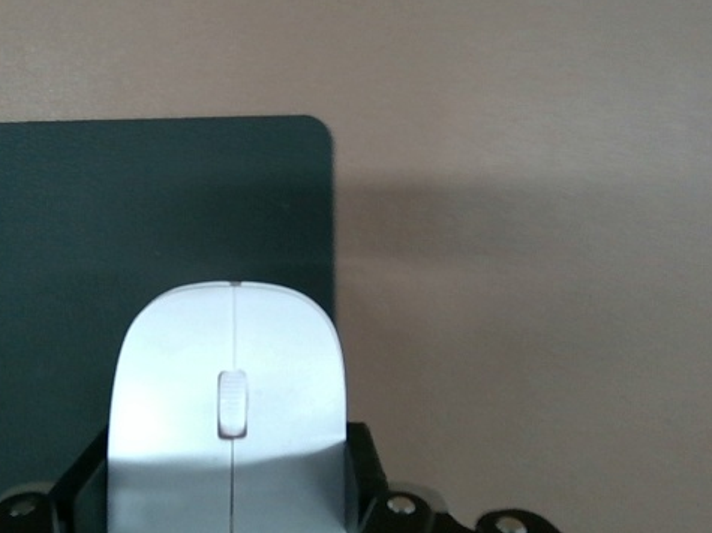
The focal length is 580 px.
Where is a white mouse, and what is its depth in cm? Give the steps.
Pixel: (227, 421)
Endpoints: (108, 443), (344, 443)
Span in the image = 344 − 108 = 236 px
Physical span ≈ 5.5 cm
Depth = focal length × physical span ÷ span in the image = 580 × 5.5 ÷ 236 = 13.5 cm
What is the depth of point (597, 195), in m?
0.226
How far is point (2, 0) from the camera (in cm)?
20.0
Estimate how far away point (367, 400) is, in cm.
22.8
